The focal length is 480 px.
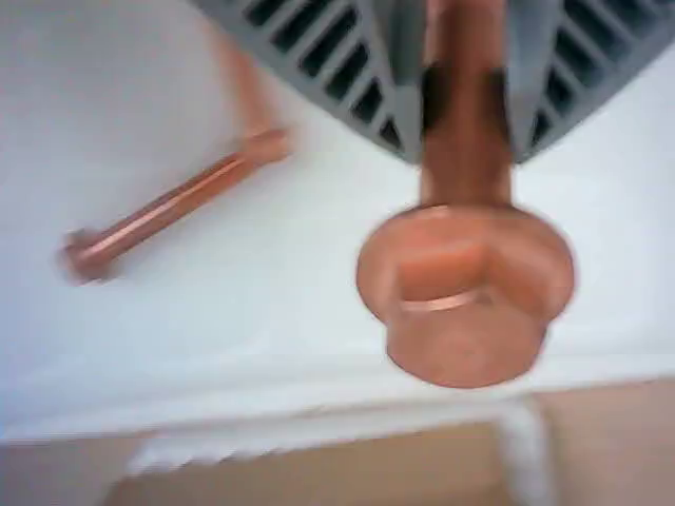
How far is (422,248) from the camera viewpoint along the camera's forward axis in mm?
81

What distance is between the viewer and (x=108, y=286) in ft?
1.00

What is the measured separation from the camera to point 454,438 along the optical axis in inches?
11.74

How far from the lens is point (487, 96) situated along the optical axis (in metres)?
0.09

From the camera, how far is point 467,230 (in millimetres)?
78

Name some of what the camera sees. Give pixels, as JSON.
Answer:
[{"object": "bolt", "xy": [464, 291]}]

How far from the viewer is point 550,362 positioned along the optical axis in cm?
31.0

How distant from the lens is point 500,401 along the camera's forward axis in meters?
0.30
